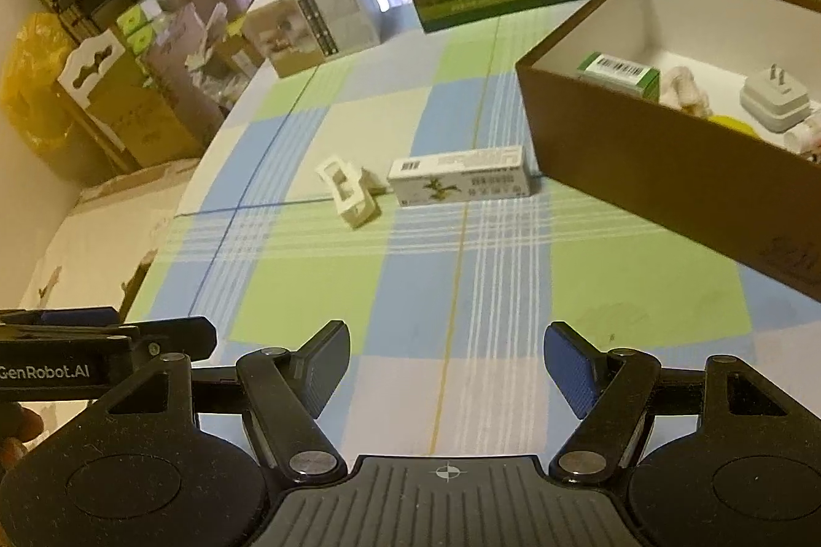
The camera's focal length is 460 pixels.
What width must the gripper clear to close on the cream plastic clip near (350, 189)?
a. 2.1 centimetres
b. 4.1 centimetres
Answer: b
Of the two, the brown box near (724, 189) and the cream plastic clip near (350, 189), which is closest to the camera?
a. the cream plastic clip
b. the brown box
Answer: b
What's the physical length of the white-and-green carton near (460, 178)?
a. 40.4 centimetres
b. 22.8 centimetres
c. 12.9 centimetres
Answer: c
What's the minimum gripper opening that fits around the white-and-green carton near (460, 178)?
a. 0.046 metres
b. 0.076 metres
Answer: a
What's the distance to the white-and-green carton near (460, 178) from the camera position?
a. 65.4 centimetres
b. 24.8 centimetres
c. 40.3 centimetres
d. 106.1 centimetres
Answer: c
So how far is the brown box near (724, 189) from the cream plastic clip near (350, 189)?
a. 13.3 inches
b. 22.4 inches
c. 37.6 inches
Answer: a
